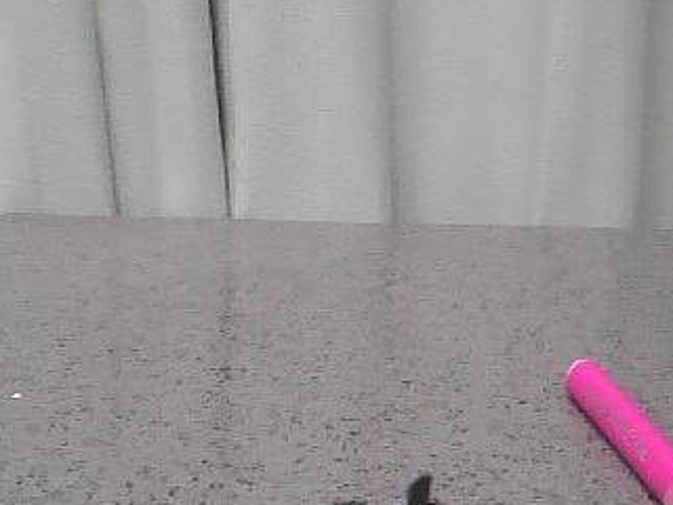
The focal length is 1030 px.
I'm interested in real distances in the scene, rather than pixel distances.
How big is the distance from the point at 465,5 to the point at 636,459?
0.377 meters

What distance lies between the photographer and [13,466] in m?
0.363

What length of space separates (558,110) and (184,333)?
0.947ft

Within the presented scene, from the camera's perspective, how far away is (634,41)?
2.057 ft

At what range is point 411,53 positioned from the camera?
666 mm

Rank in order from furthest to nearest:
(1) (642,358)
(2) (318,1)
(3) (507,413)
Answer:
(2) (318,1) → (1) (642,358) → (3) (507,413)

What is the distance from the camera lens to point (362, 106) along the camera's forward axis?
0.651m

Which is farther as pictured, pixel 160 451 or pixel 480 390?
pixel 480 390

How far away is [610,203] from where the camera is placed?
661mm

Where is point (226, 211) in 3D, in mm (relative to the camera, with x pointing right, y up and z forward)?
(-71, 26, 674)

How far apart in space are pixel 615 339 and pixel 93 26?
1.217ft

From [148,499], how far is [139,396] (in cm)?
8.2

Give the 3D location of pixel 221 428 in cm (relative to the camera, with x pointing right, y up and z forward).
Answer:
(-4.3, -6.6, 38.9)

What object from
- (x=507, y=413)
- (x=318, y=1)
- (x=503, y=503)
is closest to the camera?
(x=503, y=503)

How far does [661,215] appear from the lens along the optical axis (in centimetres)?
68.0

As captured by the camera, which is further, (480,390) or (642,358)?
(642,358)

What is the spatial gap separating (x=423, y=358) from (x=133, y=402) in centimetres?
12.6

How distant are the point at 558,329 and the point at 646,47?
0.776 ft

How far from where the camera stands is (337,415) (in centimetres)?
39.8

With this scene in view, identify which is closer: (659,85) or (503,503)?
(503,503)

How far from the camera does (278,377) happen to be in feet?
1.422

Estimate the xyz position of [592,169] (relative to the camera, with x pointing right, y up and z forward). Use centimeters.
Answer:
(16.2, 5.3, 65.2)

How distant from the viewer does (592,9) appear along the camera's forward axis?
616 millimetres
